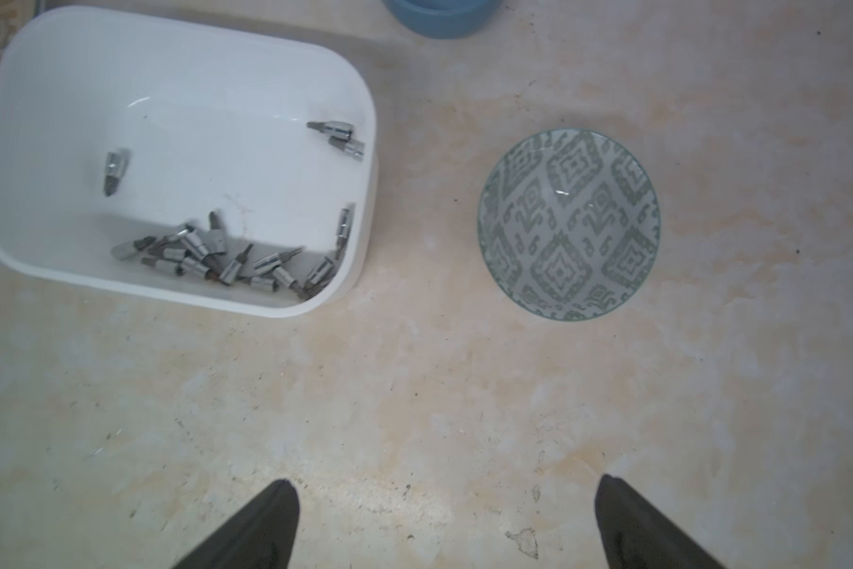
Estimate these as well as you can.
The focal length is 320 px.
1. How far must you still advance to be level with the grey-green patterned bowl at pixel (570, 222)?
7.5 in
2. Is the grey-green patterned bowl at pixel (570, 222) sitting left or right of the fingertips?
right
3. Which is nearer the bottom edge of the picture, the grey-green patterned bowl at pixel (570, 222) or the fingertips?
the fingertips
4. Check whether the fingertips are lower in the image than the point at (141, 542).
no
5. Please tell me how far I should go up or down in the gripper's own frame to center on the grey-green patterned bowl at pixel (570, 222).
1.1 in up
